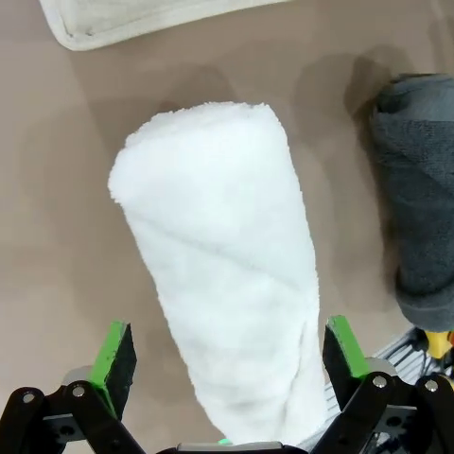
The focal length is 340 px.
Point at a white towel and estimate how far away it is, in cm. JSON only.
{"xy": [224, 266], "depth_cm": 14.9}
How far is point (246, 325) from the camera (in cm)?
16.1
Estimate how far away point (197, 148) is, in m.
0.131
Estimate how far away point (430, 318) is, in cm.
23.4
